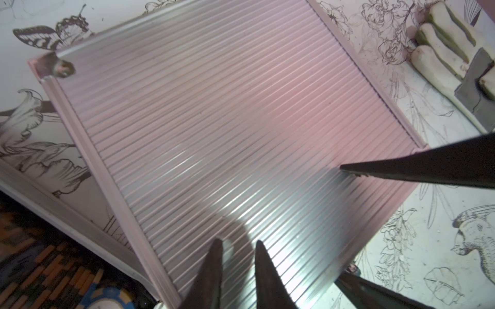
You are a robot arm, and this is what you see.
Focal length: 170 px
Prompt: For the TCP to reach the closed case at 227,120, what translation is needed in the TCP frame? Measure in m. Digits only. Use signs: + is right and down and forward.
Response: -0.009, -0.053, 0.049

